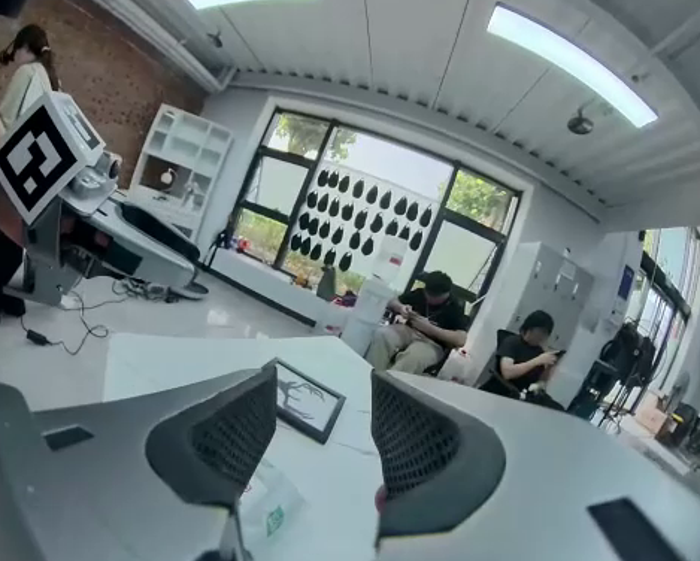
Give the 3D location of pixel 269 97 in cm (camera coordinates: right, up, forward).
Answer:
(-100.8, 236.6, 225.5)

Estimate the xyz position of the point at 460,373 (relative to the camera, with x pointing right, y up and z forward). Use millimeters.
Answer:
(1178, -999, 2238)

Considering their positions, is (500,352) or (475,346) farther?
(475,346)

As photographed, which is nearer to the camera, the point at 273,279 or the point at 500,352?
the point at 500,352

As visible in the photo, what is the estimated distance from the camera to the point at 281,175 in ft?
8.96

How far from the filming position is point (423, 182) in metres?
2.52

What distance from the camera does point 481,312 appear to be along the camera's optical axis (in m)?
2.50

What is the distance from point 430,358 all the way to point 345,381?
125.9 centimetres

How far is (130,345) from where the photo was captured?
0.32m

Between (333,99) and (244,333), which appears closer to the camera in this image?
(244,333)

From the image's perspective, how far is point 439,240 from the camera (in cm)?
263.0

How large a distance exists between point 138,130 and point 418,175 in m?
3.48

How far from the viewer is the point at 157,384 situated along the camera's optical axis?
295mm

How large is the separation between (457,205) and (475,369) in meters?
1.85

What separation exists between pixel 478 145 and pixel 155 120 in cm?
384.5

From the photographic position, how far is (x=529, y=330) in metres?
1.57

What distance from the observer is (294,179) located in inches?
107.08
